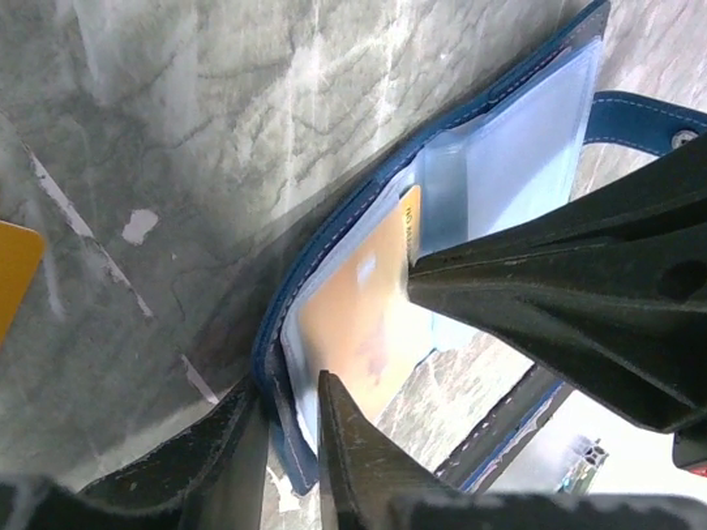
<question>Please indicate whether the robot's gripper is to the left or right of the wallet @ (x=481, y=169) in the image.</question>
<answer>left</answer>
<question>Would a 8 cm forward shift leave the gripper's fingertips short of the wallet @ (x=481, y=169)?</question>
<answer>no</answer>
